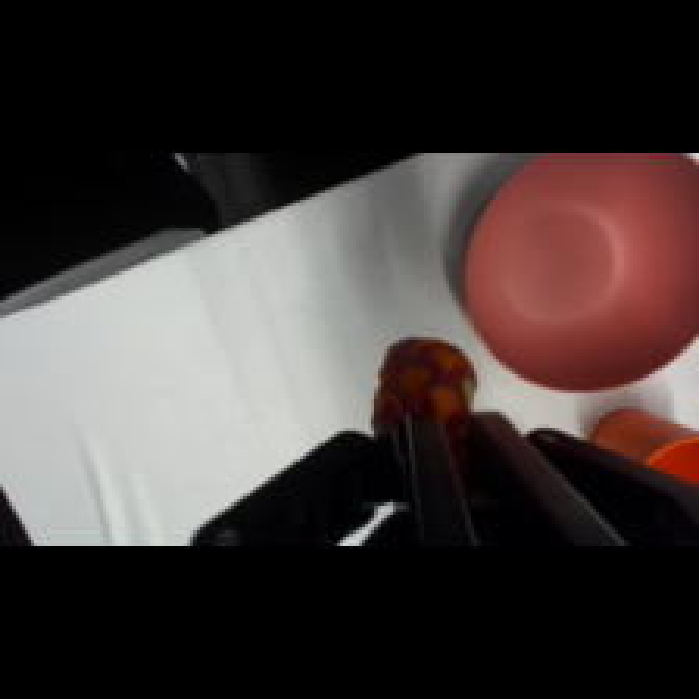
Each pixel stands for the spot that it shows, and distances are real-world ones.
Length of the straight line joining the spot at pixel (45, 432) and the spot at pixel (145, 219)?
56.7 centimeters

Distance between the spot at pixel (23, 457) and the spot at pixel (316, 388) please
33.4 centimeters

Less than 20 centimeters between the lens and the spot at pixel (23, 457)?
No

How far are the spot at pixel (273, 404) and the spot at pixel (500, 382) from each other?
21.5 centimeters

